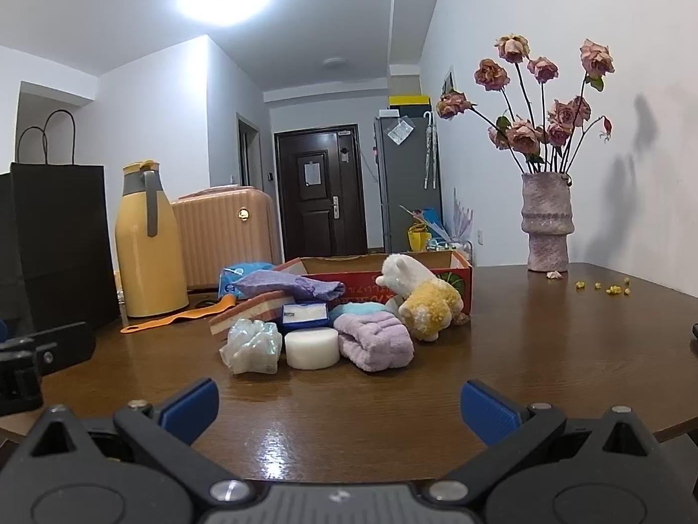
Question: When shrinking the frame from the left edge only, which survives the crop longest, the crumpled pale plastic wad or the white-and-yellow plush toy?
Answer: the white-and-yellow plush toy

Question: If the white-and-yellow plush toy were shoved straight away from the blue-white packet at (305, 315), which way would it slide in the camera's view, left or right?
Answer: right

